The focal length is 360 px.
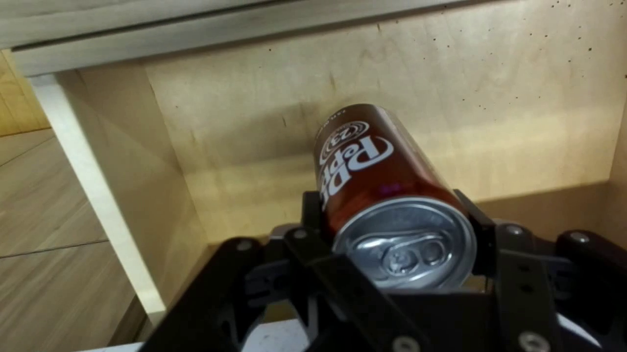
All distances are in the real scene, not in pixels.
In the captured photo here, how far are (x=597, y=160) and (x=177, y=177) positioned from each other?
0.327 m

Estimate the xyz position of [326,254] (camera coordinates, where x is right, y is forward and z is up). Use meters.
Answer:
(0.003, 0.107, -0.023)

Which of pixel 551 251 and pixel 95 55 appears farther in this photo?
pixel 95 55

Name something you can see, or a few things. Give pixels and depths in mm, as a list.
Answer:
- can (380,170): 134 mm

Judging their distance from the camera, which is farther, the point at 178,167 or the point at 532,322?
the point at 178,167

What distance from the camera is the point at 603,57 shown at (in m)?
0.251

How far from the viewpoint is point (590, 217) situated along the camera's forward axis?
30.3cm

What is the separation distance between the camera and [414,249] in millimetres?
128

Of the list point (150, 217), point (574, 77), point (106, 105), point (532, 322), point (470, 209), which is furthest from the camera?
point (574, 77)

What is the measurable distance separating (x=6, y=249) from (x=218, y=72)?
0.305 metres

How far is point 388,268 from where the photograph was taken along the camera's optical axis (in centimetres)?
13.0

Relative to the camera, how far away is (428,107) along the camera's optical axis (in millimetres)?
261

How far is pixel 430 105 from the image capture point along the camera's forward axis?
260 millimetres

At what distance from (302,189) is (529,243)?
0.187m

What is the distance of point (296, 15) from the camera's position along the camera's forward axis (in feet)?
0.480

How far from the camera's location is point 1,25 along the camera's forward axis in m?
0.132

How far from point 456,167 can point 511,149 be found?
0.043 metres

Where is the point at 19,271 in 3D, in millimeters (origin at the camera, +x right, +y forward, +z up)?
(-266, 322, -86)
